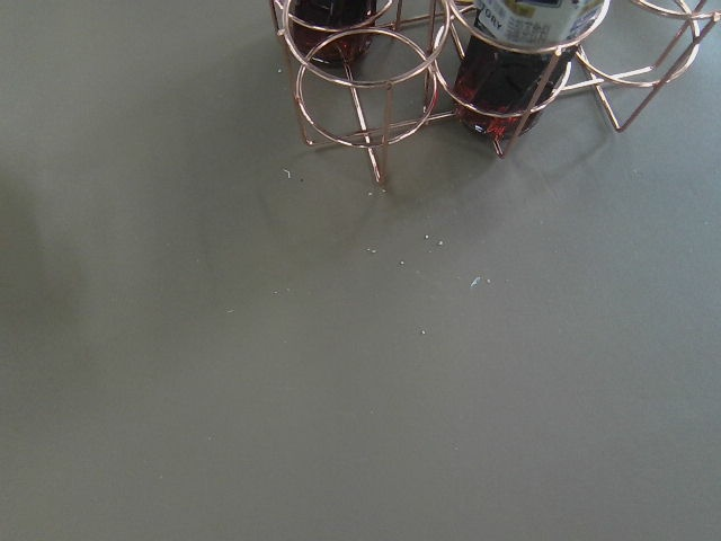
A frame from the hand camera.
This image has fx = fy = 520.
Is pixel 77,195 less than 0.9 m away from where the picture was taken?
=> yes
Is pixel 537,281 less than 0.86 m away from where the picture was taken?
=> yes
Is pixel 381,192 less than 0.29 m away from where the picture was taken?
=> no
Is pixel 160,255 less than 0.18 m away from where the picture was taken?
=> no
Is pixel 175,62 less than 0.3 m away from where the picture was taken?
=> no
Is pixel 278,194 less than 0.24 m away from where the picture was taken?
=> no
